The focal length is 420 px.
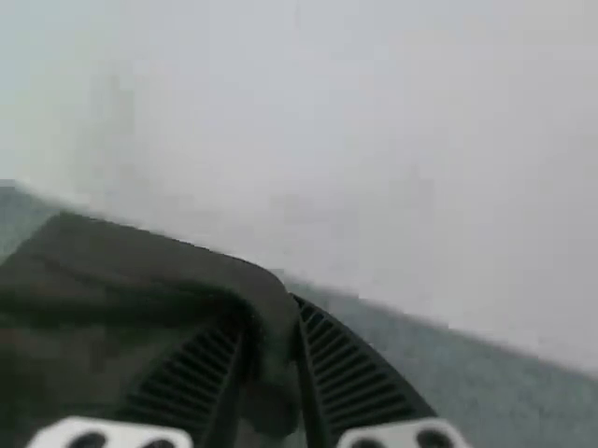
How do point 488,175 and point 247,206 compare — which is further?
point 247,206

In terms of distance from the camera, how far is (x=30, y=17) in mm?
380

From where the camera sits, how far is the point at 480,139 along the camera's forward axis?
0.386m

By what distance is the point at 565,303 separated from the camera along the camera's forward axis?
1.612ft

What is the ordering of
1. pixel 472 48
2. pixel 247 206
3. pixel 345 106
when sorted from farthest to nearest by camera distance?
pixel 247 206 → pixel 345 106 → pixel 472 48

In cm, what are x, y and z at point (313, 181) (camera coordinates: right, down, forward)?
(0.5, -4.4, 43.3)

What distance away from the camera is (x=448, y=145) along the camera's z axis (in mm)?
392

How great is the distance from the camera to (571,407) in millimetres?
503

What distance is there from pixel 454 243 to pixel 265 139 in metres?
0.229

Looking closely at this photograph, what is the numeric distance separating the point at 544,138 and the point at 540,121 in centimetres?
1.7

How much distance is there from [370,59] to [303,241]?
0.691 feet

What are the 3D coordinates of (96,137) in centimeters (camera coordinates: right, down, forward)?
(-21.7, -8.9, 43.4)

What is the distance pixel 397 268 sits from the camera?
49.0 centimetres

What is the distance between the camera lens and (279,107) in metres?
0.395

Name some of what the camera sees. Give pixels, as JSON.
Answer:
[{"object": "shirt", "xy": [122, 281]}]

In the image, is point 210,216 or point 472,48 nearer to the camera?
point 472,48

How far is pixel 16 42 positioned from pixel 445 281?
0.504 meters

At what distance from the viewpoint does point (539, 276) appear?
0.471 m
